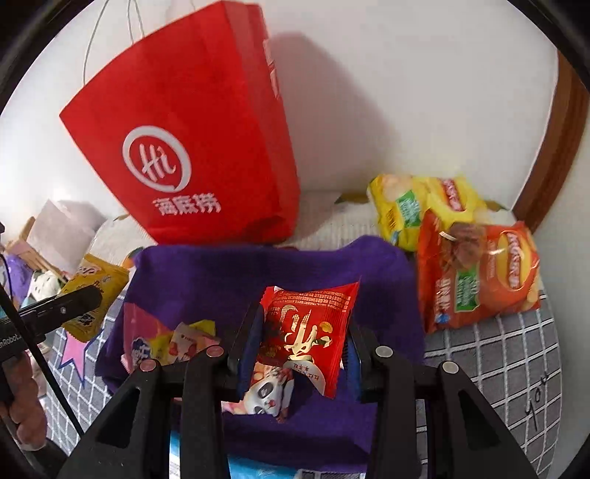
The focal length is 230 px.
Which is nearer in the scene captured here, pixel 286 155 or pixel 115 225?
pixel 286 155

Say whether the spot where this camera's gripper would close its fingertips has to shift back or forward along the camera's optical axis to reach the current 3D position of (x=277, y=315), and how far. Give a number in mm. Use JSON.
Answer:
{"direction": "back", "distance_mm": 21}

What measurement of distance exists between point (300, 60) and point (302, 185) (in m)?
0.19

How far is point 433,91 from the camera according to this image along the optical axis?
0.650 ft

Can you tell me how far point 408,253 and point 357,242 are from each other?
6.2 cm

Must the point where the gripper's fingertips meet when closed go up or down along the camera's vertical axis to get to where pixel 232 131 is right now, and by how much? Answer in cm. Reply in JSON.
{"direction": "up", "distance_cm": 13.1}

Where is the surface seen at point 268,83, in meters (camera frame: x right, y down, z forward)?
(-0.029, -0.154, 0.165)

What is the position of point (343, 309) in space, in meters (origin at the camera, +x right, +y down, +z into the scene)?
(0.019, 0.026, 0.097)

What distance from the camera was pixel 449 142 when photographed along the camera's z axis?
0.25 m

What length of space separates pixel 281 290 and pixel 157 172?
0.593 ft

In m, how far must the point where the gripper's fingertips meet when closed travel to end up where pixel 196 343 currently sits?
0.11

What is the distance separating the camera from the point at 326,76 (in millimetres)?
208

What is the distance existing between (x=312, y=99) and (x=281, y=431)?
364 mm

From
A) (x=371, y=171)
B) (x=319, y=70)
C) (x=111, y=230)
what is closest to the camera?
(x=319, y=70)

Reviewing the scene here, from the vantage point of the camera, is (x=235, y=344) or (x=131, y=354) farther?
(x=131, y=354)

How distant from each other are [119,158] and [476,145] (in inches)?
18.79

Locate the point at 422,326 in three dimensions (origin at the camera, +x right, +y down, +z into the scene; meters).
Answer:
(0.109, 0.067, 0.174)

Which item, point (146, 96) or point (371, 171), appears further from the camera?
point (371, 171)

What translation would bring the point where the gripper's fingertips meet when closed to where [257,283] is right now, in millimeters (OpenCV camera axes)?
(-49, 0, 120)

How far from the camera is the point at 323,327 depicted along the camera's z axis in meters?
0.10

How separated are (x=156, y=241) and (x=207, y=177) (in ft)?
0.58

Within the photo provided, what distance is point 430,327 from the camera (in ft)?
0.59

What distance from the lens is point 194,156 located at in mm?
173

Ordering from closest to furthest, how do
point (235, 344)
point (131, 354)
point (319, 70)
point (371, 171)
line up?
point (235, 344) < point (131, 354) < point (319, 70) < point (371, 171)

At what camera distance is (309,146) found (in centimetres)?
29.1

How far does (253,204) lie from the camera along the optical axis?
224 mm

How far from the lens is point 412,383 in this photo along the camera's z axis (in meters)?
0.06
